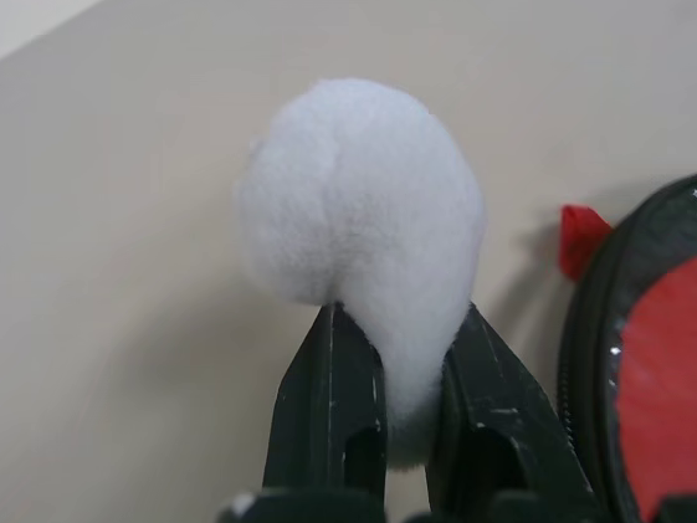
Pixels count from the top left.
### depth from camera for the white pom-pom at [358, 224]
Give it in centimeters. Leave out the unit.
7.0

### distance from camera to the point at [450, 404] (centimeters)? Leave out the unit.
6.5

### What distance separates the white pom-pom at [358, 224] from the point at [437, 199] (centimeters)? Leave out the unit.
1.2

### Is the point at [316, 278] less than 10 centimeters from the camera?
Yes.

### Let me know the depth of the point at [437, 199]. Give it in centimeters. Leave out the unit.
7.0

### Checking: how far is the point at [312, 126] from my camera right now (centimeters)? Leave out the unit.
7.4

